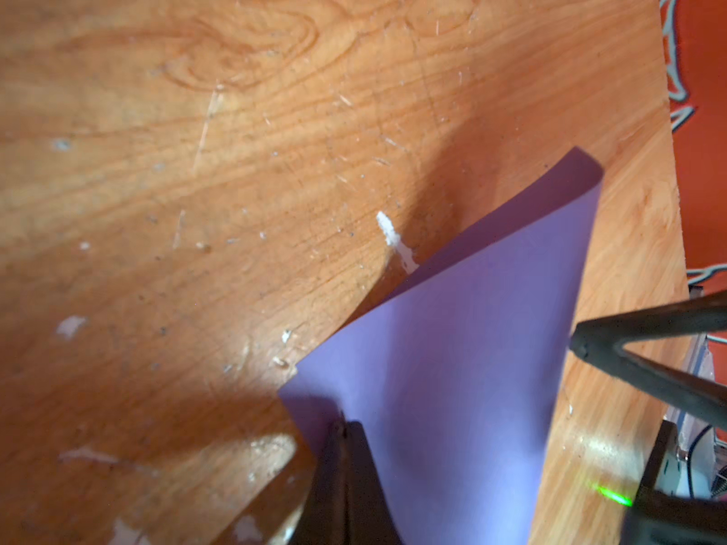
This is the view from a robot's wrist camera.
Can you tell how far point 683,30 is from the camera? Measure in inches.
13.9 inches
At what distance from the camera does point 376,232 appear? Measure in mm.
105 millimeters
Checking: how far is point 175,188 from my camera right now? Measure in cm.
6.8 centimeters
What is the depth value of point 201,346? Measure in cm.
7.2 centimeters
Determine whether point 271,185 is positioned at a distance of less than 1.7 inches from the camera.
no
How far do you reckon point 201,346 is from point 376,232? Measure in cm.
6.2 centimeters
